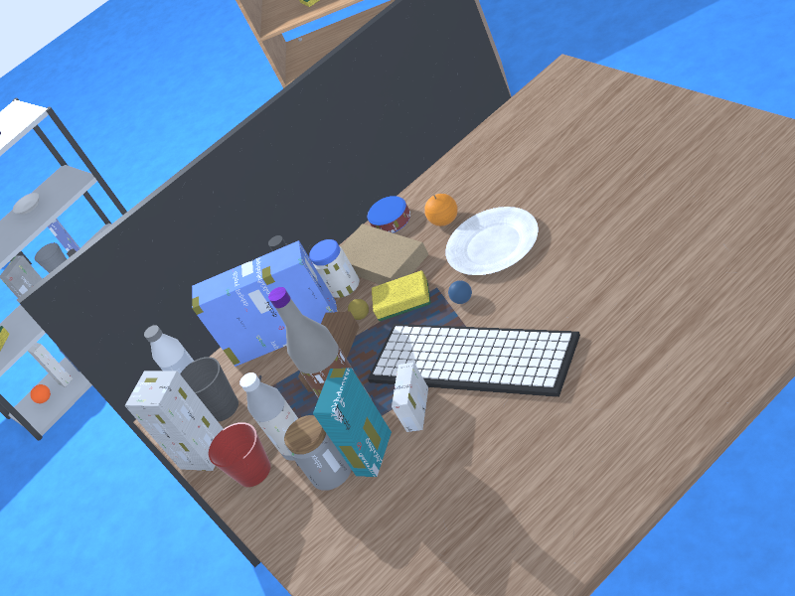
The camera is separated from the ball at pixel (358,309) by 1.96 m.
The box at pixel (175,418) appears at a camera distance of 1.77 m.
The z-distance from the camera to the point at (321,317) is 1.99 m.
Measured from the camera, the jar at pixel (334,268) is 2.00 m away.
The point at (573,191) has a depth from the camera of 2.02 m.
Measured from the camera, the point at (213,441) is 1.79 m away.
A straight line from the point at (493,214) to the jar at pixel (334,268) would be 0.33 m long.
